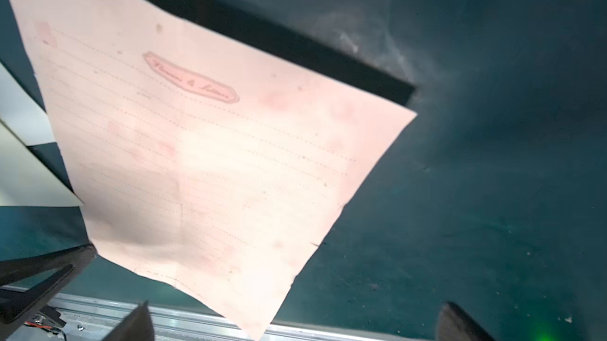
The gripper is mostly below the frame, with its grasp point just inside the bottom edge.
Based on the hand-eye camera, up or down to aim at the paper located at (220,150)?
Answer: up
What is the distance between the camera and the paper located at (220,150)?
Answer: 136 mm
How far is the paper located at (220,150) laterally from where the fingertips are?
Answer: 30 mm to the left
